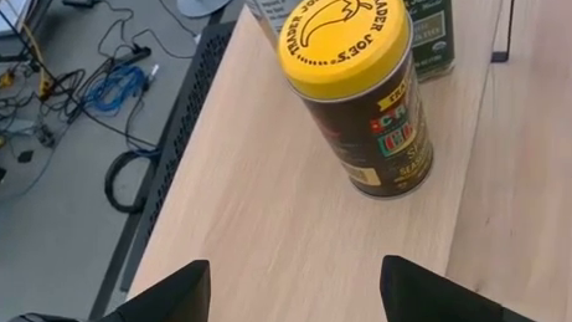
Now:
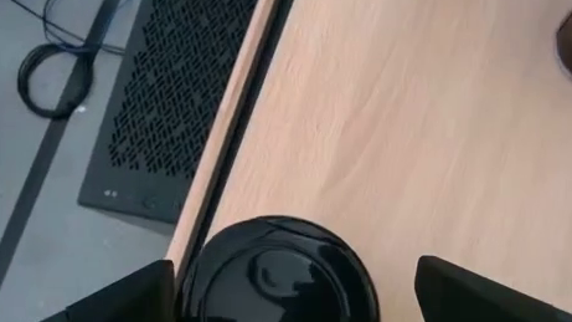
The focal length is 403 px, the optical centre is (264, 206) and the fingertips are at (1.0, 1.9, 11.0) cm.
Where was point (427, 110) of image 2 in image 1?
[259, 221]
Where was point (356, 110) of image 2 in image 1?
[215, 224]
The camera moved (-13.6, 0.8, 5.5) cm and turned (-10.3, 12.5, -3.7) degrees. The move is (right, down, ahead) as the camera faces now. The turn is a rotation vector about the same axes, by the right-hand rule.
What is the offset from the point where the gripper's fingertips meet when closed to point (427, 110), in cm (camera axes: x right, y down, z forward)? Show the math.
Match in image 1: (259, 221)
Lens distortion: small
Without the rotation = (259, 221) rotated by (10.3, -12.5, 3.7) degrees = (170, 144)
Disparity in x = 170 - 427 = -257 px
Pixels from centre = 170 - 264 = -94 px
Depth = (focal length * move right - pixels from centre * move ahead) / disparity = (403 * (-13.6) - (-94) * 5.5) / (-257) = (-5480.8 - (-517)) / (-257) = -4963.8 / (-257) = 19.3 cm
Right of the camera = (x - centre x) * depth / focal length = (427 - 264) * 19.3 / 403 = 7.8 cm
Down from the camera = (y - centre y) * depth / focal length = (110 - 206) * 19.3 / 403 = -4.6 cm
Offset = (right, down, depth) - fingertips = (7.8, -4.6, 19.3) - (1.0, 1.9, 11.0) = (6.8, -6.5, 8.3) cm
Is that point where the fingertips would close? no
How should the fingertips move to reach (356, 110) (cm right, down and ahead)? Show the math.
Match in image 1: (215, 224)
Lens distortion: small
Without the rotation = (215, 224) rotated by (10.3, -12.5, 3.7) degrees = (122, 144)
Disparity in x = 122 - 356 = -234 px
Pixels from centre = 122 - 264 = -142 px
Depth = (focal length * move right - pixels from centre * move ahead) / disparity = (403 * (-13.6) - (-142) * 5.5) / (-234) = (-5480.8 - (-781)) / (-234) = -4699.8 / (-234) = 20.1 cm
Right of the camera = (x - centre x) * depth / focal length = (356 - 264) * 20.1 / 403 = 4.6 cm
Down from the camera = (y - centre y) * depth / focal length = (110 - 206) * 20.1 / 403 = -4.8 cm
Offset = (right, down, depth) - fingertips = (4.6, -4.8, 20.1) - (1.0, 1.9, 11.0) = (3.6, -6.7, 9.1) cm
Is that point where the fingertips would close? no
